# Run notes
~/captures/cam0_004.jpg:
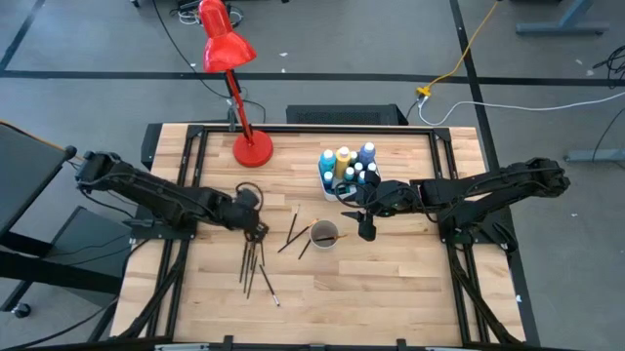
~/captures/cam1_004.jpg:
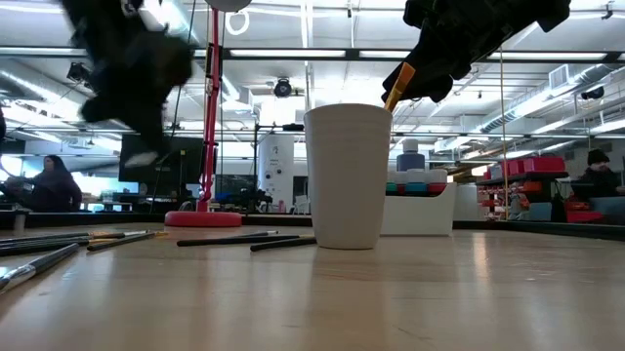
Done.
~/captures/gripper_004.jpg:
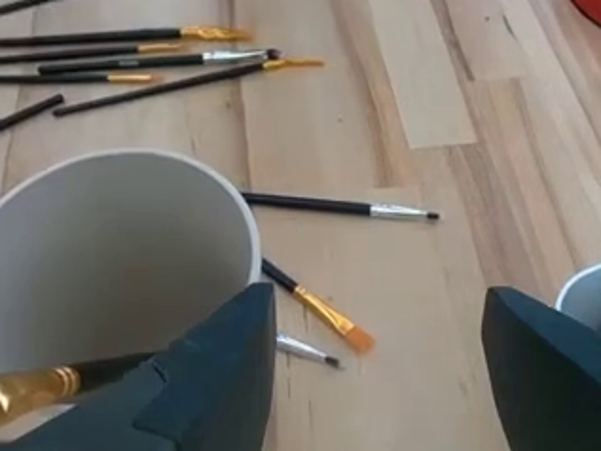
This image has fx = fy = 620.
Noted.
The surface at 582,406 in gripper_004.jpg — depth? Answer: 71 millimeters
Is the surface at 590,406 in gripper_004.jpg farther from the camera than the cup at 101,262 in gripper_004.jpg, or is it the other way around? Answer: the cup at 101,262 in gripper_004.jpg
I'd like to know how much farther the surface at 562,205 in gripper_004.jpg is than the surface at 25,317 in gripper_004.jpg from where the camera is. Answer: 128 millimeters
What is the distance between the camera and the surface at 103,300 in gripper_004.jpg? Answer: 232 millimeters
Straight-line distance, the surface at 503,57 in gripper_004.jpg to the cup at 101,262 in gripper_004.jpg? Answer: 294 millimeters
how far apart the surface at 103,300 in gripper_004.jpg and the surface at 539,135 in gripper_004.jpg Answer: 262 millimeters
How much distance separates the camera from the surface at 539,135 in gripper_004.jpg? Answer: 358 millimeters
